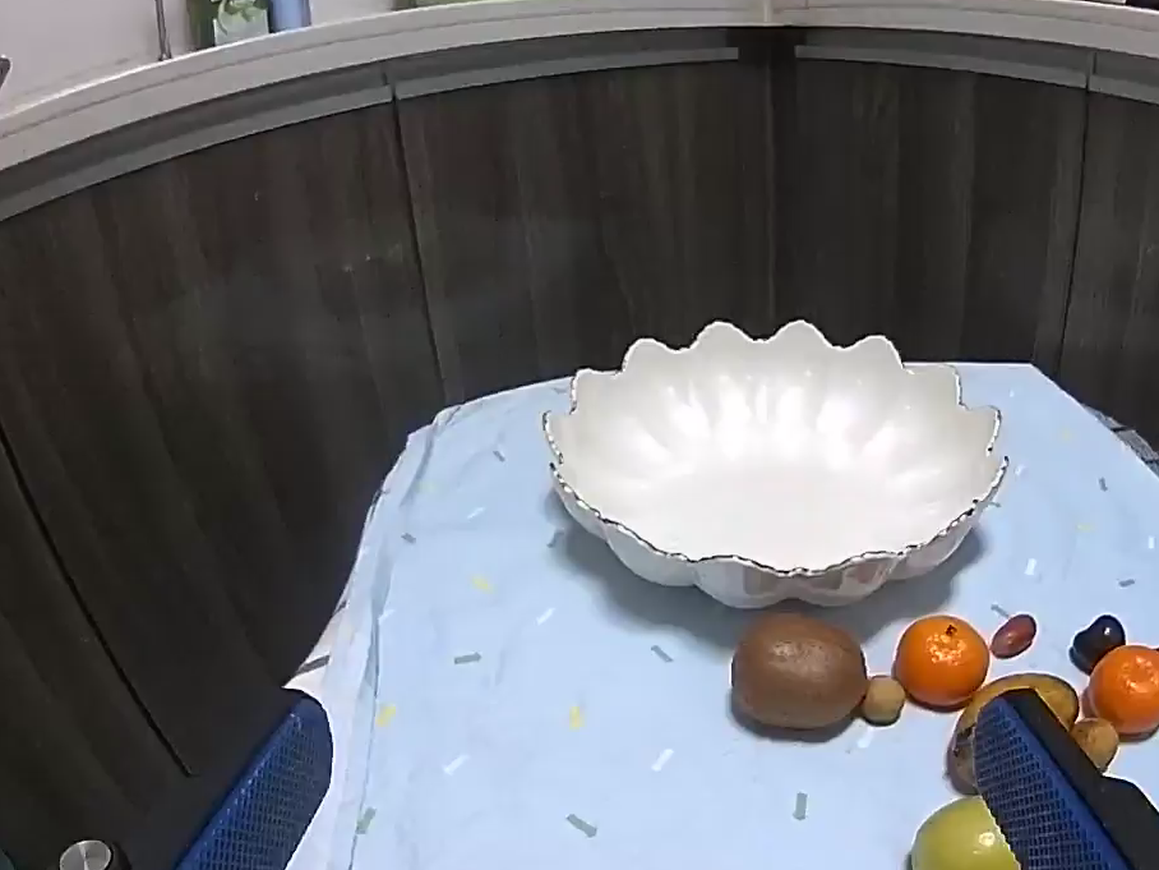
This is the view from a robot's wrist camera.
The kiwi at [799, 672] would fall on which page of a book spread, right or left, if the image is printed mirrored?
left
If the kiwi swapped spots with whatever lies at the centre of the frame, would the kiwi head right or left?
left
